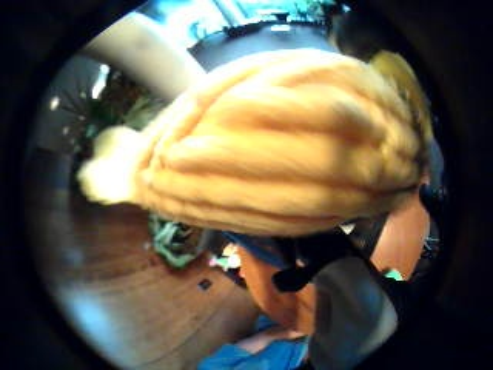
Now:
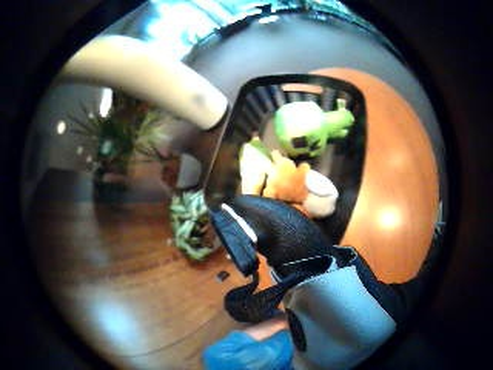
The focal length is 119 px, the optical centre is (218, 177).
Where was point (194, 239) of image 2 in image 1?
[176, 245]
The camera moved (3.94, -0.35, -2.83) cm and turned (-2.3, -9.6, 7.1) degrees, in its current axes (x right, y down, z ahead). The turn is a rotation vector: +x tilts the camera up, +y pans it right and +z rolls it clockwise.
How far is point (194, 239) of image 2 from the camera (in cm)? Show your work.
In image 1: (176, 245)
Lens distortion: too large to triangulate
Estimated depth ≈ 42.0 cm
